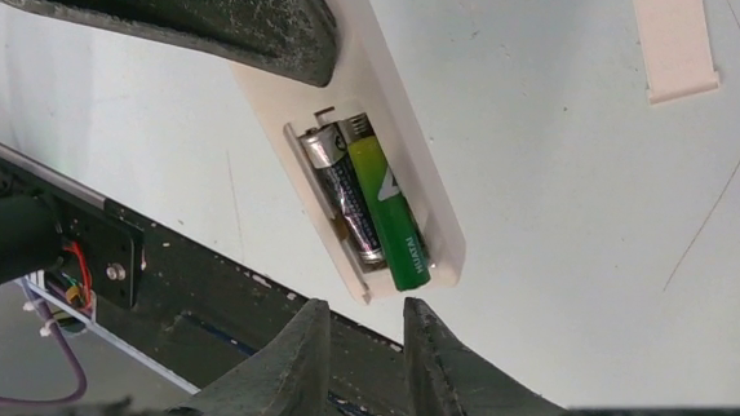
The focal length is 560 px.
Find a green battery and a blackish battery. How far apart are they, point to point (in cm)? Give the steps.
Green battery: at (389, 208), depth ≈ 14.6 cm
Blackish battery: at (324, 141), depth ≈ 14.4 cm
Gap in the image plane ≈ 2.4 cm
Depth gap = 14.6 - 14.4 = 0.2 cm
Distance = √(gap in the image plane² + depth gap²) = √(2.4² + 0.2²) = 2.4 cm
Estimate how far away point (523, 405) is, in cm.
7.9
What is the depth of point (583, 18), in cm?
23.9
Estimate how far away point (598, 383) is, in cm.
28.6
